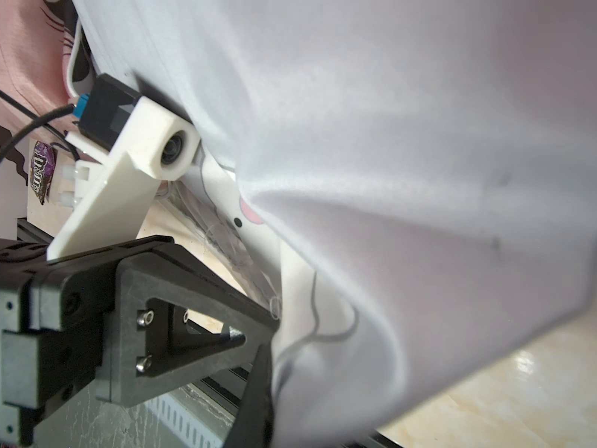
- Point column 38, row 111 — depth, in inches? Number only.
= 7.1
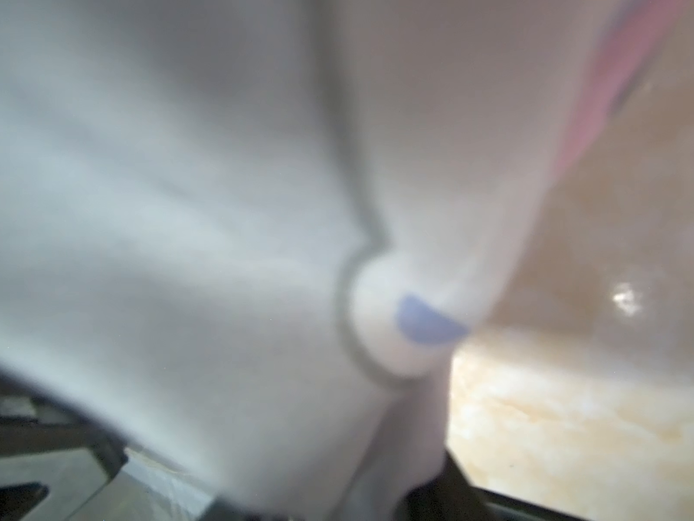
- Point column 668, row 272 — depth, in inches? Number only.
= 3.6
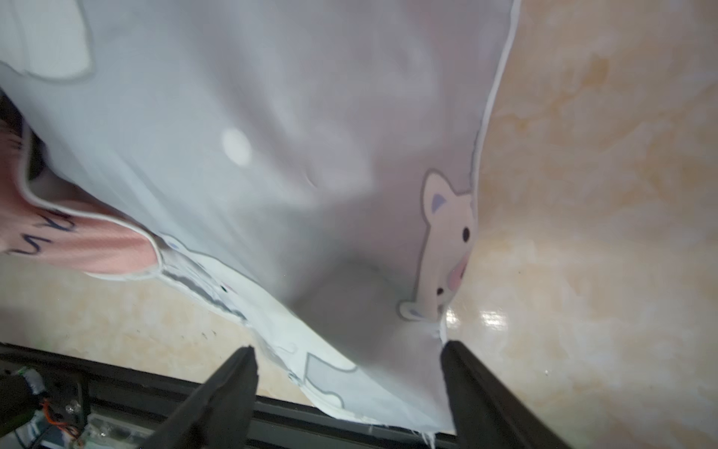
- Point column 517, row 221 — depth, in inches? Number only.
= 7.5
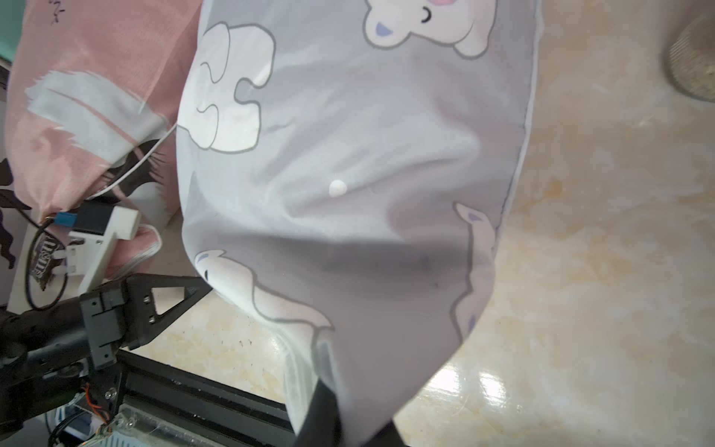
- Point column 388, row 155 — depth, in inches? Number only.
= 5.1
